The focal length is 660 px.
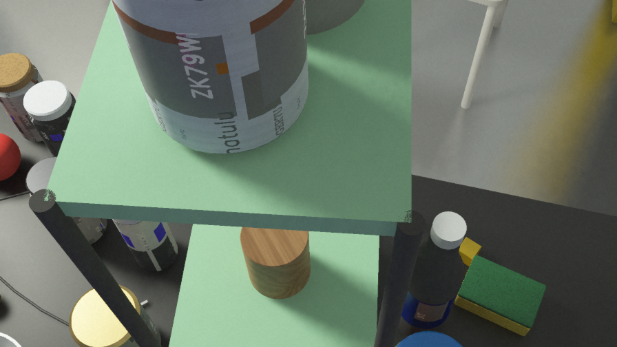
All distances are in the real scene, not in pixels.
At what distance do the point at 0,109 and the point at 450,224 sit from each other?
2.326 ft

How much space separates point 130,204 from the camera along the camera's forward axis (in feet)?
0.923

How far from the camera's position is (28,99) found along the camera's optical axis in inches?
31.82

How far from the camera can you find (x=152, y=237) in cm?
75.2

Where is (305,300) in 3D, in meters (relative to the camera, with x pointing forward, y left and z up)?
(0.521, 0.002, -0.101)

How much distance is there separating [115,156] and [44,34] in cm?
222.4

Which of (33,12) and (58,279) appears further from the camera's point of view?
(33,12)

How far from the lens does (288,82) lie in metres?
0.270

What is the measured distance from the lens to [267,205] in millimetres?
279

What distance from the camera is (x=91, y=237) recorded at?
831 millimetres

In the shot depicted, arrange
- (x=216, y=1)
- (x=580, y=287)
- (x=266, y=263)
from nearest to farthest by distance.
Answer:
(x=216, y=1) < (x=266, y=263) < (x=580, y=287)

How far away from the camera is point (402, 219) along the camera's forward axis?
0.274 meters

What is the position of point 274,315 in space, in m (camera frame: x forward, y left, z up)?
(0.515, 0.027, -0.111)

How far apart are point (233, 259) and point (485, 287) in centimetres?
35.6

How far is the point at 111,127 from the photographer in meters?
0.303

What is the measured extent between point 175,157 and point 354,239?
0.279 metres

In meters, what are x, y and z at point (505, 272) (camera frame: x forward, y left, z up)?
(0.776, -0.232, -0.117)

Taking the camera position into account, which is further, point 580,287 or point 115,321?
point 580,287

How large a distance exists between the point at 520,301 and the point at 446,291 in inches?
6.10

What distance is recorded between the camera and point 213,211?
27.9cm

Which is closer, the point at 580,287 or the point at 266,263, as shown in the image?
the point at 266,263

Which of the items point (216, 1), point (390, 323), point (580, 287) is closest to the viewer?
point (216, 1)

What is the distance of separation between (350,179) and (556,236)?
2.070ft
